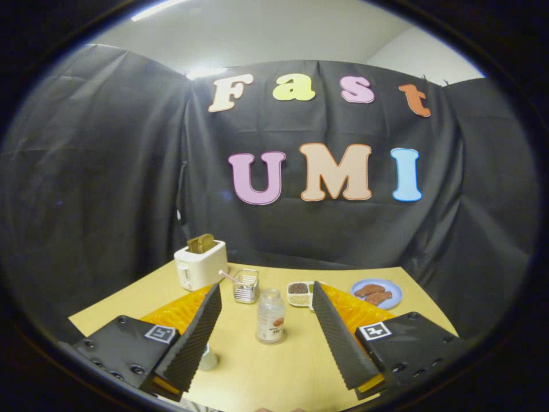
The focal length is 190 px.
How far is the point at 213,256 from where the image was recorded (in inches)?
23.88

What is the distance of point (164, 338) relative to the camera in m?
0.051

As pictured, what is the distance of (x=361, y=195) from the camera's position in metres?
0.823

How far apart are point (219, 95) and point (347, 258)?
134.1 cm

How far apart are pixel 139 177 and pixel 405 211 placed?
1.352 m

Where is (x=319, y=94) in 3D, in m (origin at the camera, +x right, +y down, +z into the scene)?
(0.247, -0.699, 0.833)

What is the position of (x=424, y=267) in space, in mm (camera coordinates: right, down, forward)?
(781, 353, 689)

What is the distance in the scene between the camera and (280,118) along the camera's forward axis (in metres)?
0.902

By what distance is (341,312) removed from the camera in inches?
3.59

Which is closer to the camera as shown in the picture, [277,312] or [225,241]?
[277,312]

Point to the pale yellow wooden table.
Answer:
(266, 372)

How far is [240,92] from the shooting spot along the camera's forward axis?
950 millimetres

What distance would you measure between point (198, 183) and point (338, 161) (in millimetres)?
783

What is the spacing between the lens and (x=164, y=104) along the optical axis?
85.6 cm

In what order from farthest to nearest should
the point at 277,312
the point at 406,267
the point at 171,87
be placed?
the point at 171,87
the point at 406,267
the point at 277,312

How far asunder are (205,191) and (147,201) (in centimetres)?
34.9

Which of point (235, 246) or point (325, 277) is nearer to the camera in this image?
point (325, 277)

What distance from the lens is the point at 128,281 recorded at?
0.656 meters
